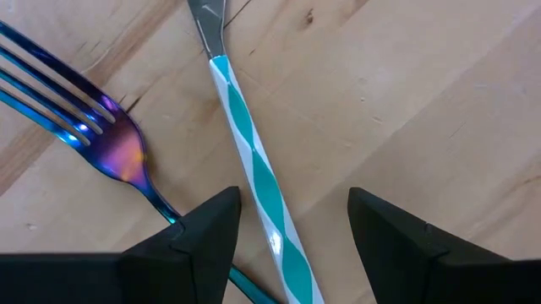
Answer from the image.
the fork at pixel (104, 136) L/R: Left
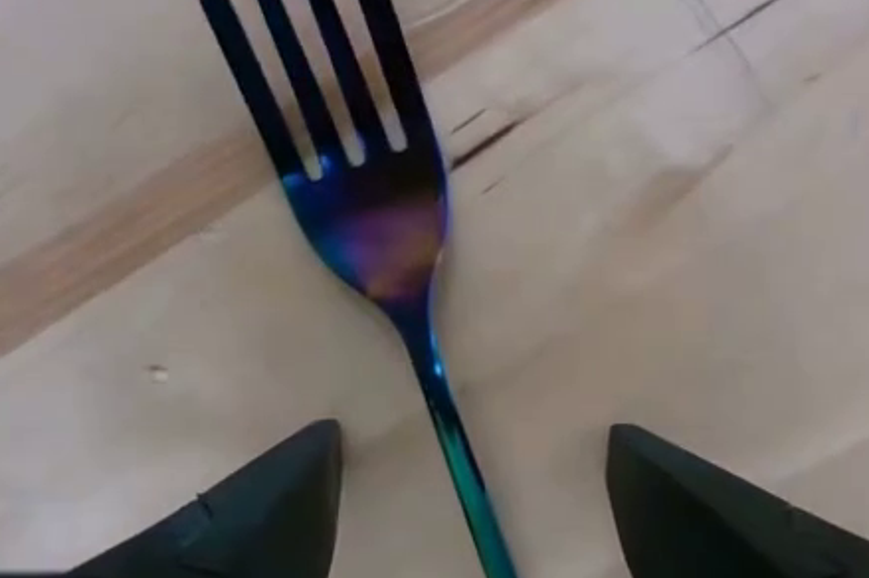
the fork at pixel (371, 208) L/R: Left
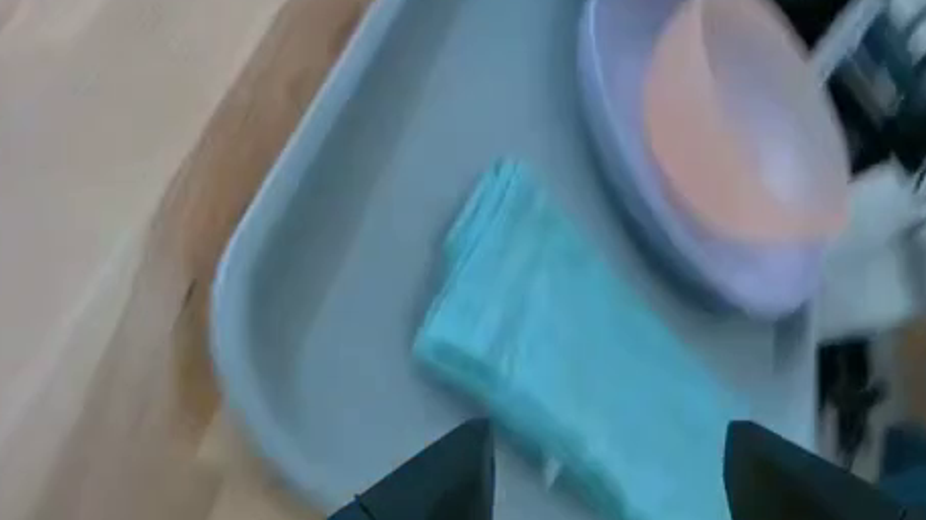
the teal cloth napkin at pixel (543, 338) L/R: Left
